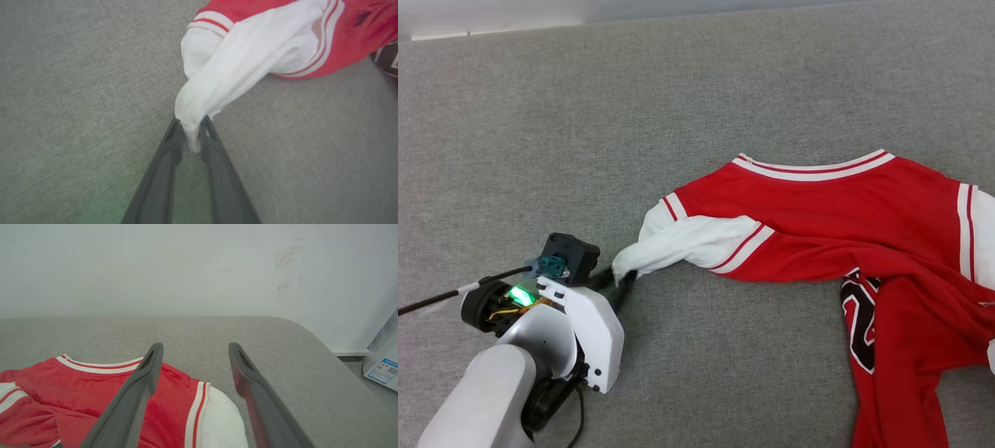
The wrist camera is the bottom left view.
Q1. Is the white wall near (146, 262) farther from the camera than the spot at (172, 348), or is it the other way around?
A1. Of the white wall near (146, 262) and the spot at (172, 348), the one farther from the camera is the white wall near (146, 262).

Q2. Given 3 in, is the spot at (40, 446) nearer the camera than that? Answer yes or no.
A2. No

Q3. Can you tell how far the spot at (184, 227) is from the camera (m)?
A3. Looking through the camera, the spot at (184, 227) is about 0.454 m away.

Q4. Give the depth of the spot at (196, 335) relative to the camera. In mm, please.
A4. The distance between the lens and the spot at (196, 335) is 336 mm.

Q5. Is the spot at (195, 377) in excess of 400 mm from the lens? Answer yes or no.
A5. No

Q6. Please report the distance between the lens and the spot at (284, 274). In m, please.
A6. The camera sees the spot at (284, 274) at a depth of 0.550 m.

